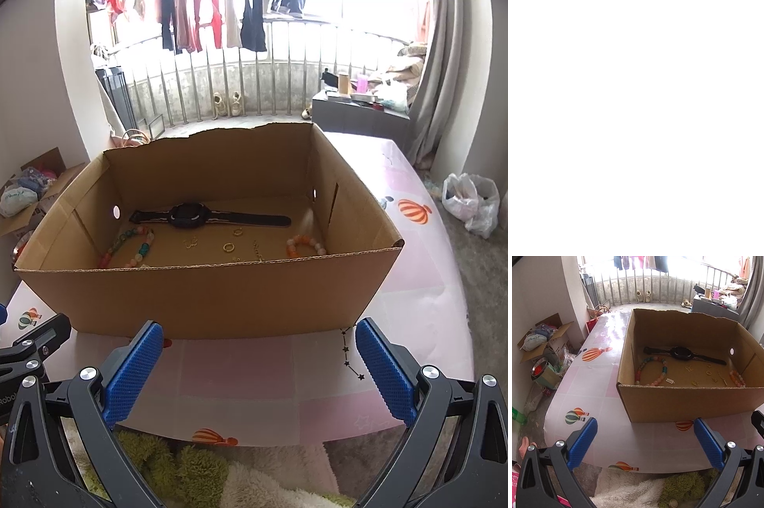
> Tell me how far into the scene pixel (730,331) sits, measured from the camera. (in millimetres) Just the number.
245
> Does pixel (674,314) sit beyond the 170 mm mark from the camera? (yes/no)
Yes
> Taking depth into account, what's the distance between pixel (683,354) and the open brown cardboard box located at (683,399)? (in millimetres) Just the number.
193
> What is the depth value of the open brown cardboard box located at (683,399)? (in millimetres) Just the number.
124
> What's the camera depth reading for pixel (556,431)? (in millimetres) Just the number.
193
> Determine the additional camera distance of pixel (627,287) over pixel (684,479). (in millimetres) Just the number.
1530
